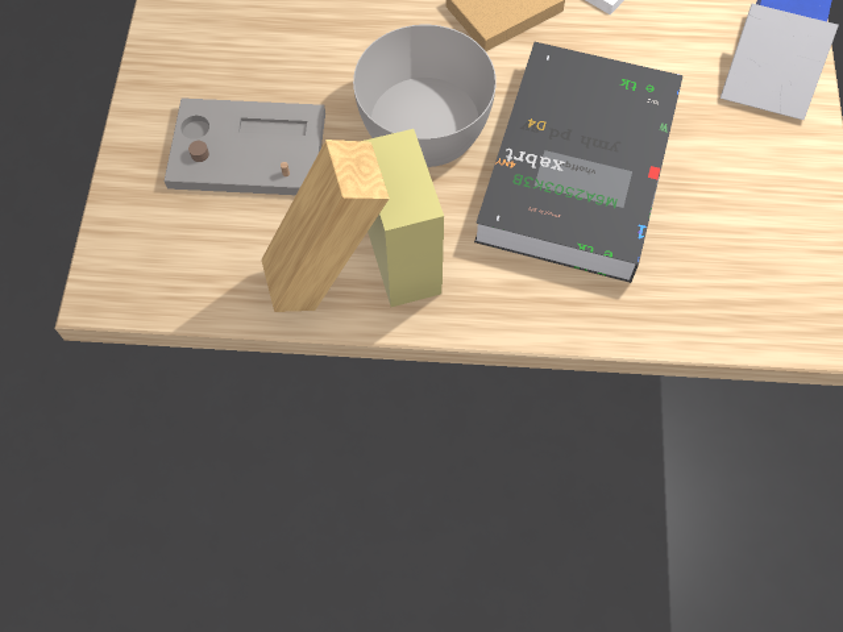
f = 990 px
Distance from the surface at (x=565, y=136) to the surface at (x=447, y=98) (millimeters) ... 132
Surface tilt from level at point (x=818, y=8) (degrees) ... 0
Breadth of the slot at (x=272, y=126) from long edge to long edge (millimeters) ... 17
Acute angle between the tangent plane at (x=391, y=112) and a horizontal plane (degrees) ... 0
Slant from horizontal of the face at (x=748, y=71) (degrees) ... 43
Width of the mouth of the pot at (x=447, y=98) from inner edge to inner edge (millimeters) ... 129
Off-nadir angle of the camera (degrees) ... 25
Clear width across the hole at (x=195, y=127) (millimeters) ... 28
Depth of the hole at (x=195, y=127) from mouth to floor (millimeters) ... 9
